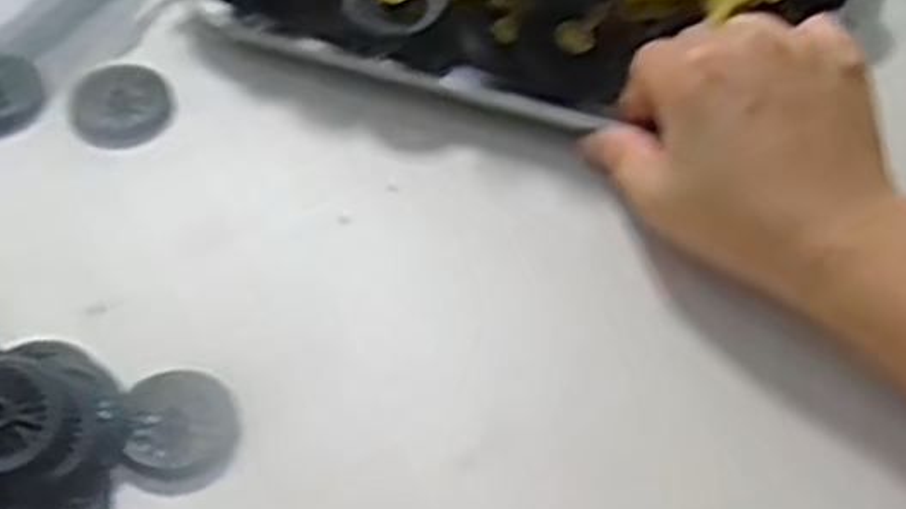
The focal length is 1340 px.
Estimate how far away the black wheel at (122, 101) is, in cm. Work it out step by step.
Edges: (69, 107), (175, 106)
Real size ~ 4.1 cm
Apparent size = sqrt((175 - 69)**2 + (107 - 106)**2) = 106 px
Depth = focal length * real size / apparent size = 1340 * 4.1 / 106 = 51.8 cm
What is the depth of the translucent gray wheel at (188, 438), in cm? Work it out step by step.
Edges: (181, 370), (181, 492)
Real size ~ 3.8 cm
Apparent size = 492 - 370 = 122 px
Depth = focal length * real size / apparent size = 1340 * 3.8 / 122 = 41.7 cm
